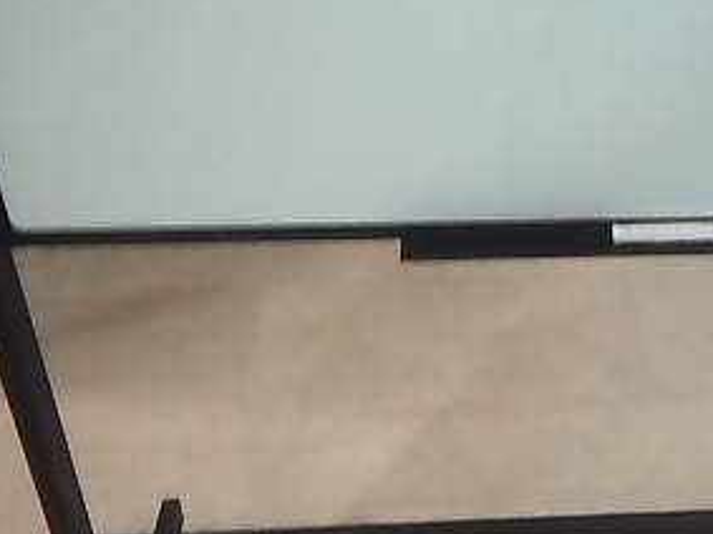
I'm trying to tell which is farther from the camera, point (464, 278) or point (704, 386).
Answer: Point (464, 278).
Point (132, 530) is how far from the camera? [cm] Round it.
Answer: About 159 centimetres.
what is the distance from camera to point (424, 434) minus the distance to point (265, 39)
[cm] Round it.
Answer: About 87 centimetres.
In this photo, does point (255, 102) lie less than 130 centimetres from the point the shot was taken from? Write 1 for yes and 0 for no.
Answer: 1
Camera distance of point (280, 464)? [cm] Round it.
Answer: About 165 centimetres.
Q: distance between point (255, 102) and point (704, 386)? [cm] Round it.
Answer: About 108 centimetres.
